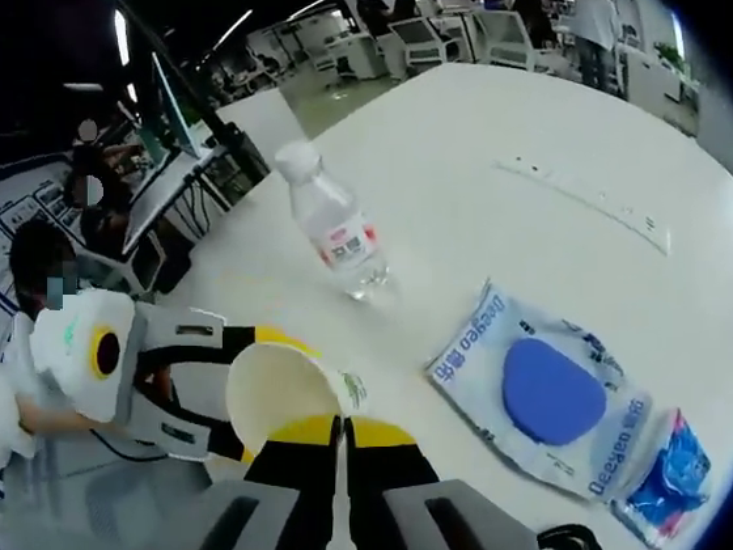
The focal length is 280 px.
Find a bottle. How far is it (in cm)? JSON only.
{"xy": [329, 214], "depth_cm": 20.9}
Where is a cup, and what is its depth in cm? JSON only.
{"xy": [279, 386], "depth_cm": 13.3}
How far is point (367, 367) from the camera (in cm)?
26.3
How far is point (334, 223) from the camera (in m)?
0.21
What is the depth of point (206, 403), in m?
0.32
